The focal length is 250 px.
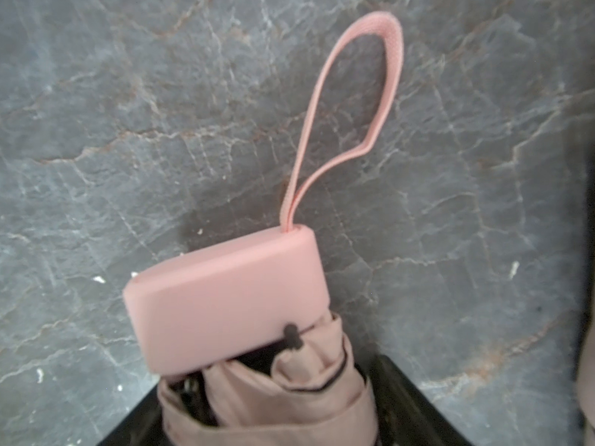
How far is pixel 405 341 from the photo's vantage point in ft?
0.32

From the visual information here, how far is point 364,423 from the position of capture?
73 millimetres

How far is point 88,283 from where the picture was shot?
0.09 metres

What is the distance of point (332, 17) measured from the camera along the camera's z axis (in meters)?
0.08

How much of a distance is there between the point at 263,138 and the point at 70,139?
2.48 inches

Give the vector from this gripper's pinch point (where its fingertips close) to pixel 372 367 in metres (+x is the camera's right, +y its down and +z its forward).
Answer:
(0.027, 0.000, 0.001)

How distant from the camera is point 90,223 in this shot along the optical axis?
84 millimetres

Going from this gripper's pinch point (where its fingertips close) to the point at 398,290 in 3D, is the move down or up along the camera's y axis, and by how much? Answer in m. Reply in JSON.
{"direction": "up", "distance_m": 0.028}

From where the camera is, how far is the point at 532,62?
82mm

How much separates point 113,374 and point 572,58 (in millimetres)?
189

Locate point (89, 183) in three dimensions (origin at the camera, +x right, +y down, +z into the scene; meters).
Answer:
(-0.070, -0.012, 0.082)

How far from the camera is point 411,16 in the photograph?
78mm

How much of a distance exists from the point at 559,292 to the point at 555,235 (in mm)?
21

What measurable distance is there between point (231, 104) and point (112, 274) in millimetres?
70

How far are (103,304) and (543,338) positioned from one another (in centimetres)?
16.7

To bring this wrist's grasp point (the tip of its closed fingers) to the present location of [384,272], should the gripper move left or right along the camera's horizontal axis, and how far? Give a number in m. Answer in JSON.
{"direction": "right", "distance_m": 0.030}

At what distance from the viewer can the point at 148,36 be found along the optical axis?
7.5 centimetres

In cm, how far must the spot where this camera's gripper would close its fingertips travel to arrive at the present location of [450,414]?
6.5

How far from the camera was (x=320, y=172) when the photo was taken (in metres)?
0.09

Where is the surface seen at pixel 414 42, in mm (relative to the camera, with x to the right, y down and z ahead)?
(36, -53, 80)

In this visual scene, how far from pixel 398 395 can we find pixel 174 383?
0.07 metres

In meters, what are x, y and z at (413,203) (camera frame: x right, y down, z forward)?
(0.040, -0.006, 0.088)
